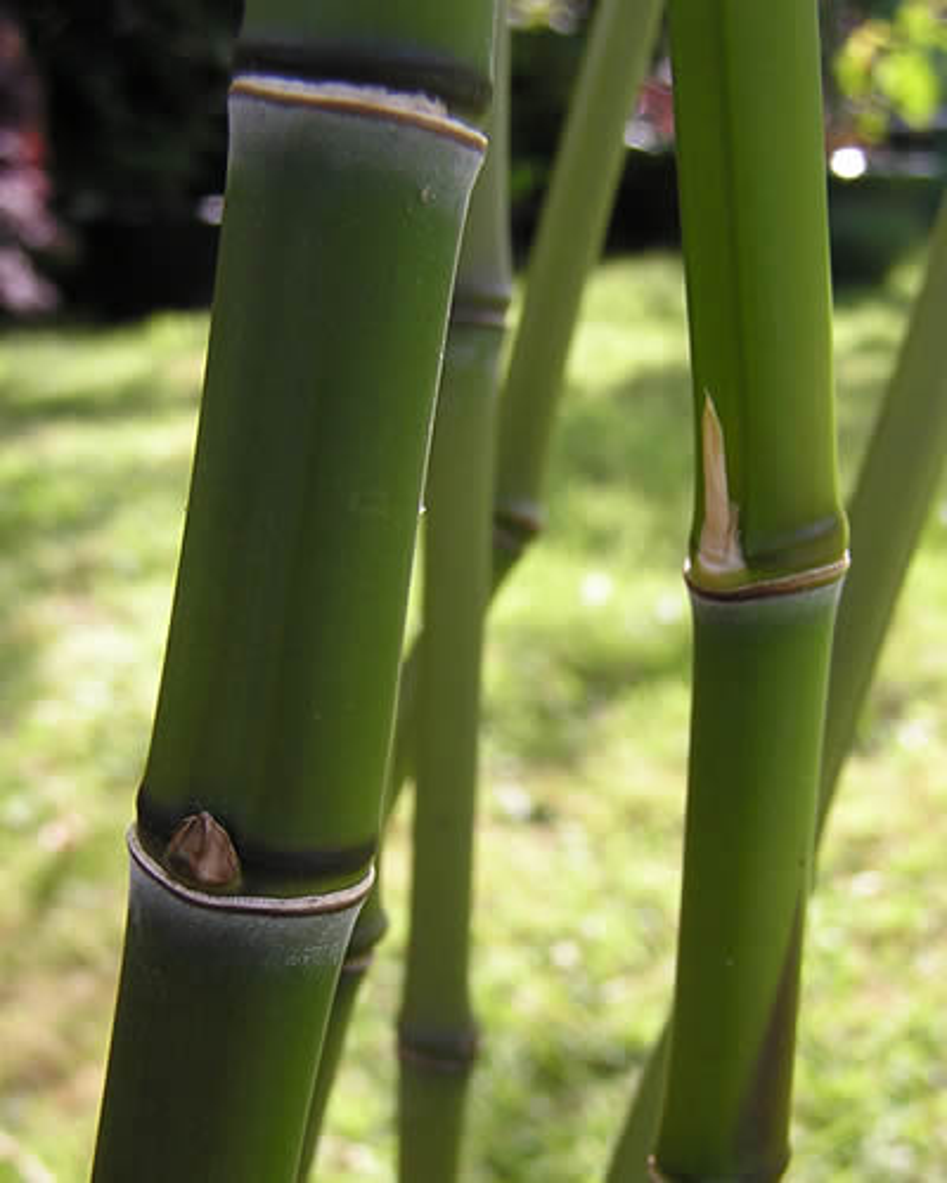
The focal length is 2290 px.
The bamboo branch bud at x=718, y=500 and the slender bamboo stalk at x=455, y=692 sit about 15.0 cm from each other.
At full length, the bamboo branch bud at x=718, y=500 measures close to 3.2 cm.
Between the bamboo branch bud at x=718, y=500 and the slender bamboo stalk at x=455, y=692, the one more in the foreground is the bamboo branch bud.
